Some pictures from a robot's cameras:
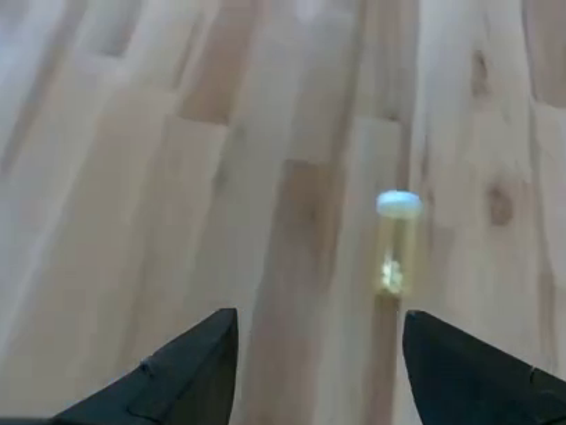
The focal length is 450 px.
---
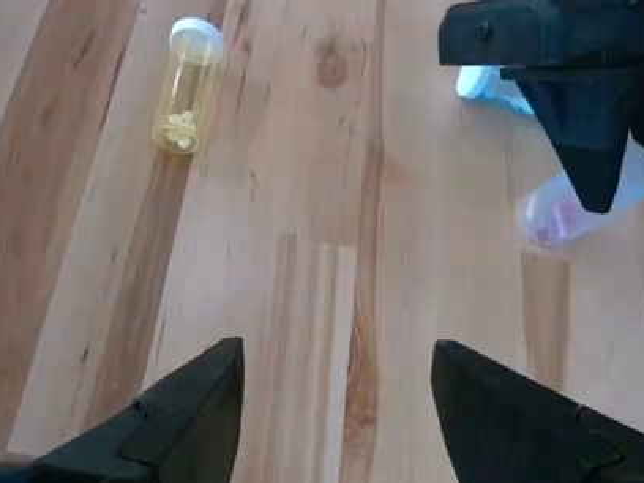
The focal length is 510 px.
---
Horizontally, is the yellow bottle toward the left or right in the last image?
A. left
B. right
A.
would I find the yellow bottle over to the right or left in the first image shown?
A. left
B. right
B.
